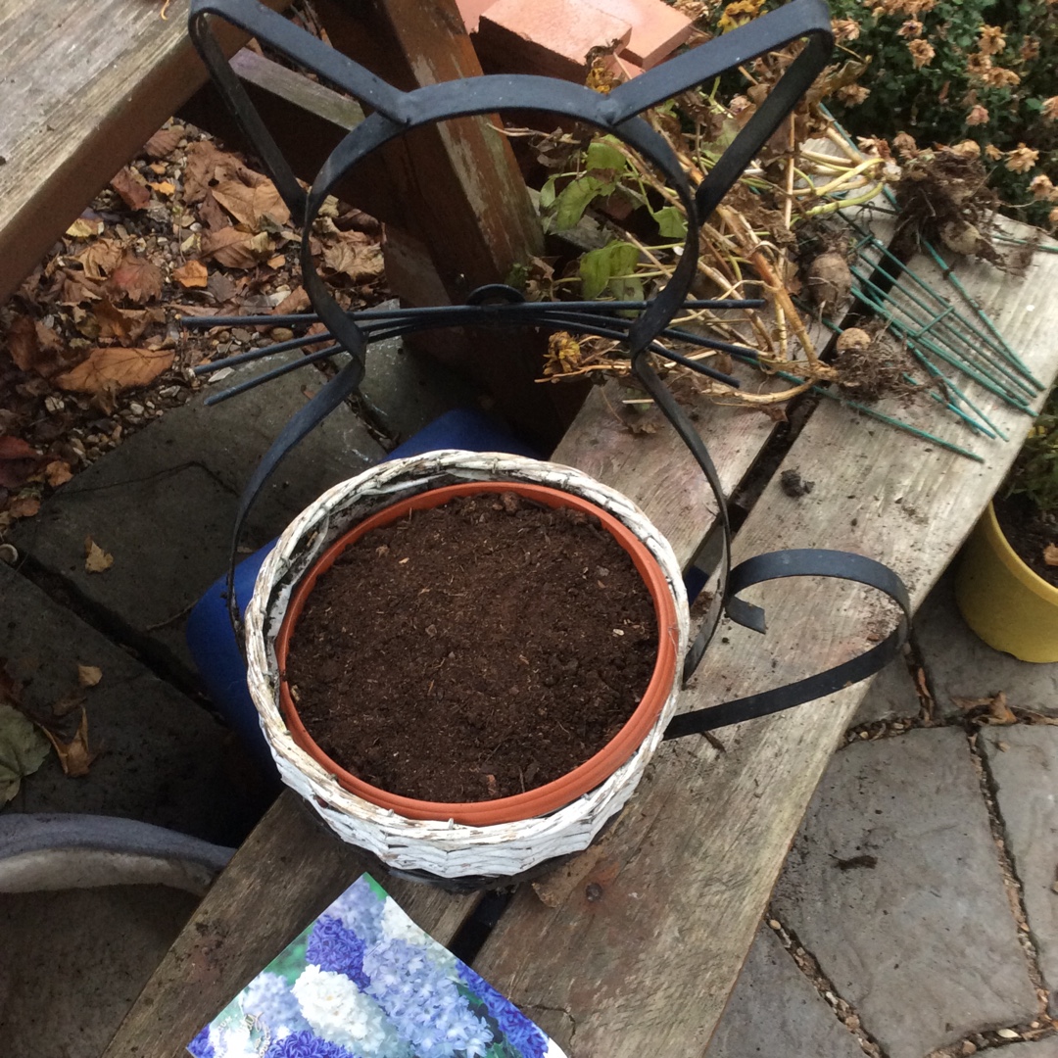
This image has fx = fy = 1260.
**For my lab report, what is the width of the pot rim at (564, 782)? Roughly is fine.**
Just about 213 mm.

**From this vantage point, how far off is the dried root clump at (946, 201)? Roughly is fine.**
Looks like 939 mm.

